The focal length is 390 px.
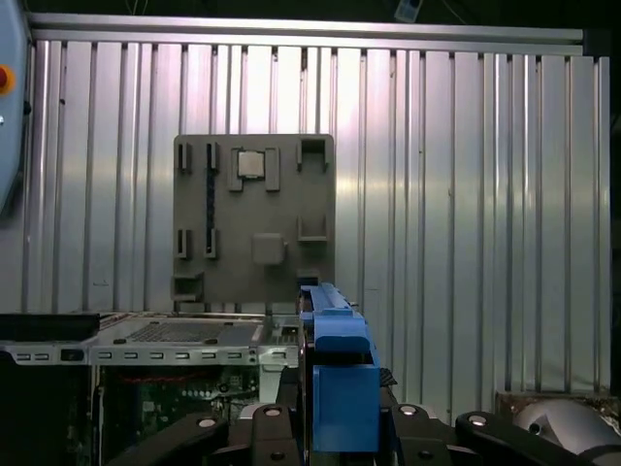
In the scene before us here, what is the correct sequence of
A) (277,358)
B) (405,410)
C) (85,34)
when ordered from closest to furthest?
(405,410), (277,358), (85,34)

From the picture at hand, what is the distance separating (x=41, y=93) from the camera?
1.659 feet

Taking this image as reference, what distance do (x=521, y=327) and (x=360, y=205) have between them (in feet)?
0.89

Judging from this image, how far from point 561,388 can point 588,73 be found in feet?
1.42

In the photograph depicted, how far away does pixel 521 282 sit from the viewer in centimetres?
51.2

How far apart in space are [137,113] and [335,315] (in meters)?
0.48

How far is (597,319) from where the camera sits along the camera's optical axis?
513 mm

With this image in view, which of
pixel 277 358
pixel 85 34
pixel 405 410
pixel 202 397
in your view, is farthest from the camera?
pixel 85 34

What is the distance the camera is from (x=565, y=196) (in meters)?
0.52

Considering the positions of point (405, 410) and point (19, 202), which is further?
point (19, 202)

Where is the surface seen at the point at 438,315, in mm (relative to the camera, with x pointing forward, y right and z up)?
(508, 172, -103)

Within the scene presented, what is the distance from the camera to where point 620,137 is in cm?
52.3

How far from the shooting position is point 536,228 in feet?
1.69

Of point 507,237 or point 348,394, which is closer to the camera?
point 348,394

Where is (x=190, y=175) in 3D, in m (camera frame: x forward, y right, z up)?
(0.497, -0.152, 0.080)

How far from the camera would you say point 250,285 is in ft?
1.63

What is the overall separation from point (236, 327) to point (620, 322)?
509 mm

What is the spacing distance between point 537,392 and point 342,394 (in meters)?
0.51

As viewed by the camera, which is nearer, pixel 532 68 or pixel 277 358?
pixel 277 358

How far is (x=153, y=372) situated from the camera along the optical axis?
338 millimetres

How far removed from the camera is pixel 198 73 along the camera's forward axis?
1.679ft

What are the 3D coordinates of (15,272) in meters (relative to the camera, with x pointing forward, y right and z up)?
(0.498, -0.384, -0.046)

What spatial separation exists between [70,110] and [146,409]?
401 millimetres
